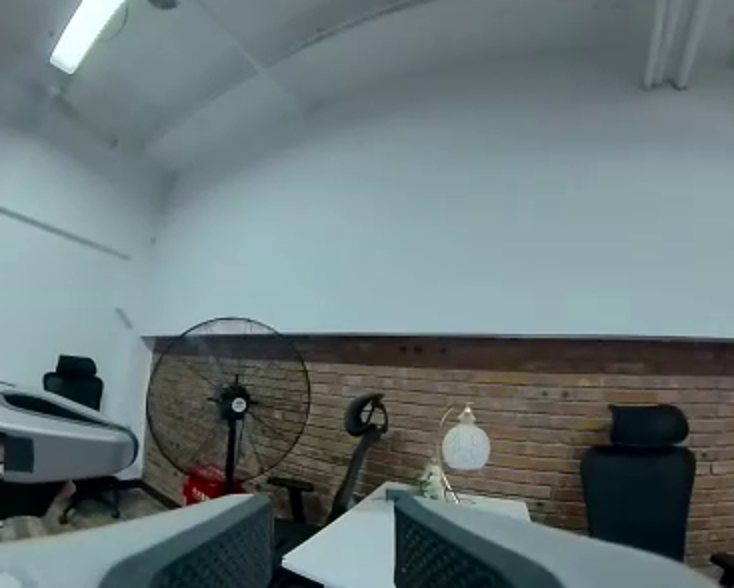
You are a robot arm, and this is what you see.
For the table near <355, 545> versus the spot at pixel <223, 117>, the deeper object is the spot at pixel <223, 117>.
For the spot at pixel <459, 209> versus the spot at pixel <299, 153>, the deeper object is the spot at pixel <299, 153>.
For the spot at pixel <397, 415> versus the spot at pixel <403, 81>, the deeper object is the spot at pixel <403, 81>.
